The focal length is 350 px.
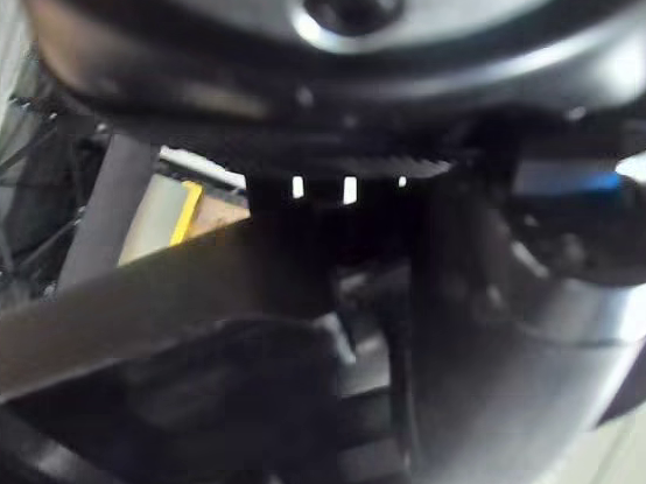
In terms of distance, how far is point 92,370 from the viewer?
0.07m

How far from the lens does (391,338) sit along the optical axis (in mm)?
77

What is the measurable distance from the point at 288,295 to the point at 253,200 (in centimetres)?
3.4

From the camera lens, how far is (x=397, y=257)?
73 millimetres

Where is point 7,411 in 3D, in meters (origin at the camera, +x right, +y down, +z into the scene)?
(-0.062, 0.033, 0.073)

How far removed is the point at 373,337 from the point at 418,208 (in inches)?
1.17

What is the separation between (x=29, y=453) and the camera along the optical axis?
7.8 centimetres

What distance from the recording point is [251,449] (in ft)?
0.29

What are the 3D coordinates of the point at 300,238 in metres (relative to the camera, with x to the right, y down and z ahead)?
(-0.005, -0.001, 0.077)

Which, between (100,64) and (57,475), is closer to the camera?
(100,64)

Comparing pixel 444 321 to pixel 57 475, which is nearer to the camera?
pixel 444 321

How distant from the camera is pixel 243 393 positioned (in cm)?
7.9

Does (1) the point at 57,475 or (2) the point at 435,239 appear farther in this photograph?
(1) the point at 57,475

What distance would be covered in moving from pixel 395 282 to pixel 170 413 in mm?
58

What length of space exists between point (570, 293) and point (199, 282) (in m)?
0.07

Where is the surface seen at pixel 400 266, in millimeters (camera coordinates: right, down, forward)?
(16, 5, 71)

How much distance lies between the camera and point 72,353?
7.2 cm

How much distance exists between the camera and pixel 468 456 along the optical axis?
0.206 feet

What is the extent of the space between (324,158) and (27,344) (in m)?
0.07

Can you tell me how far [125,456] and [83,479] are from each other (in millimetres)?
11

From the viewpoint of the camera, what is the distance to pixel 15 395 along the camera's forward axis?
2.82 inches
